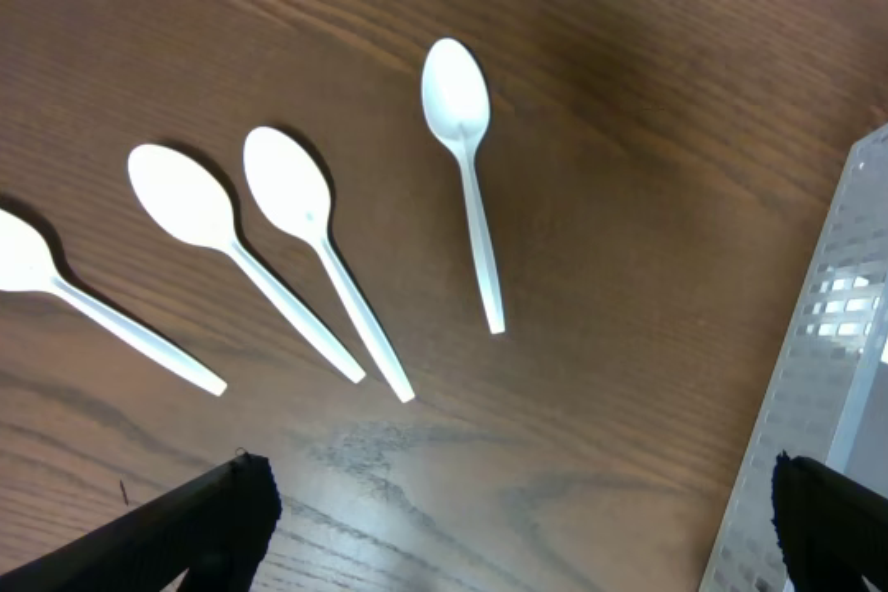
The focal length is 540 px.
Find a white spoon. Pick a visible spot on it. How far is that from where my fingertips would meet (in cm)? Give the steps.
Where the fingertips would meet: pixel (513, 486), depth ≈ 9.5 cm
White spoon: pixel (183, 198), depth ≈ 28.6 cm
Ahead = object depth - fingertip depth = 28.6 - 9.5 = 19.1 cm
Right of the fingertips ≈ -18.0 cm
Down from the fingertips ≈ -8.7 cm
Distance = sqrt(ahead^2 + right^2 + down^2) = sqrt(19.1^2 + (-18.0)^2 + (-8.7)^2) = 27.6 cm
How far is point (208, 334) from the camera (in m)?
0.291
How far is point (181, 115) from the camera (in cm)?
29.6
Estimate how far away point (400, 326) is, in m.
0.303
